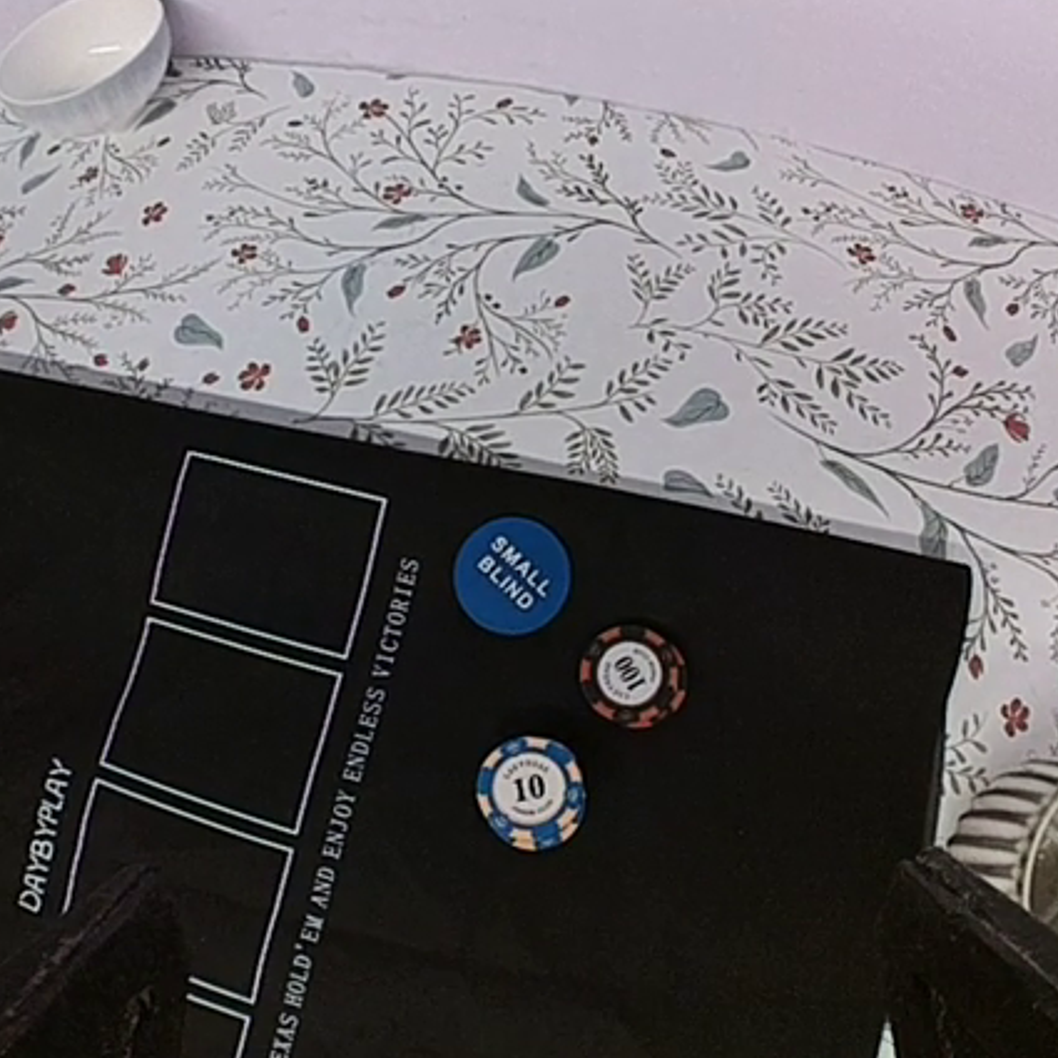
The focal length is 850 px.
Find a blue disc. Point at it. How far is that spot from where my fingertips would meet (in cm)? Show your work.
Where the fingertips would meet: at (533, 916), depth ≈ 9.3 cm
Blue disc: at (514, 573), depth ≈ 35.0 cm
Ahead = object depth − fingertip depth = 35.0 − 9.3 = 25.7 cm
Right of the fingertips ≈ -0.5 cm
Down from the fingertips ≈ -1.5 cm
Straight-line distance = √(ahead² + right² + down²) = √(25.7² + (-0.5)² + (-1.5)²) = 25.7 cm
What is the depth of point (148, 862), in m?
0.311
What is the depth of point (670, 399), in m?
0.395
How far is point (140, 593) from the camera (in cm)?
35.4
